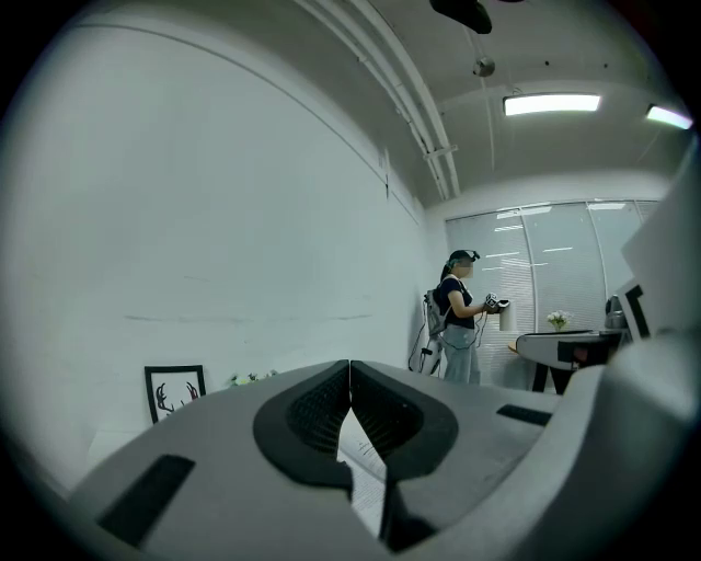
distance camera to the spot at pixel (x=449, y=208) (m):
2.18
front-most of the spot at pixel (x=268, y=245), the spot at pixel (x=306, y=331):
spot at pixel (x=268, y=245)
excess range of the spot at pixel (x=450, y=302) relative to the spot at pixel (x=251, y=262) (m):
0.80
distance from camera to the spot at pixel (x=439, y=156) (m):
1.54
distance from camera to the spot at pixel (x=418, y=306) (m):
1.71
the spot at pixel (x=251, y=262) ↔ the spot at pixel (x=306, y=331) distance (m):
0.32
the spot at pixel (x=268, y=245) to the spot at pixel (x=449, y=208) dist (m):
2.64
